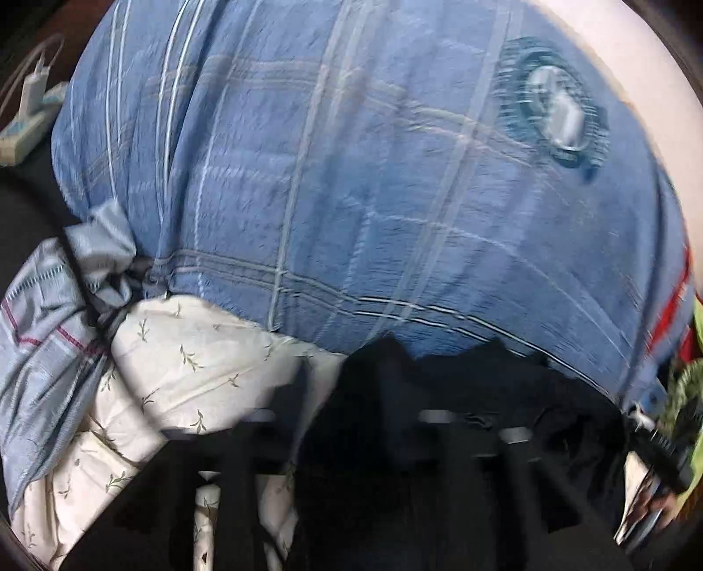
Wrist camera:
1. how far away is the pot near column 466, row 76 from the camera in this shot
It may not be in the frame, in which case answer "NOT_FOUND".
NOT_FOUND
2. Camera distance of the cream leaf-print quilt near column 188, row 352? It may not be in the frame, in which case answer "NOT_FOUND".
Roughly 20.2 centimetres.
3. Does the spot at column 257, row 307 or the spot at column 395, row 99 sit farther from the camera?
The spot at column 257, row 307.
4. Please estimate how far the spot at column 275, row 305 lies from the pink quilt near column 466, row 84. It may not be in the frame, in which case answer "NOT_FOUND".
NOT_FOUND
